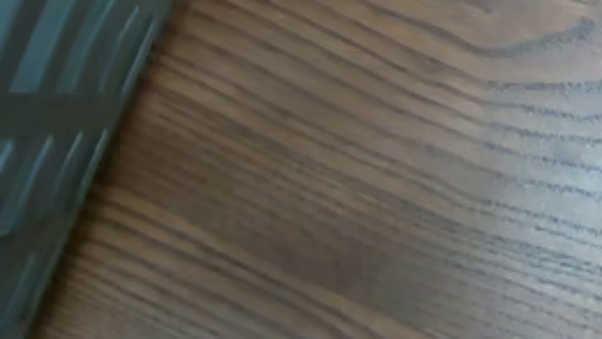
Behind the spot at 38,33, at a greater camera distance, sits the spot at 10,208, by 0.030 meters.
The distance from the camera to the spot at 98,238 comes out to 0.280 meters.
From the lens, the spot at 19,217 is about 0.189 meters away.
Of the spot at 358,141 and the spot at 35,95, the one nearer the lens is the spot at 35,95.
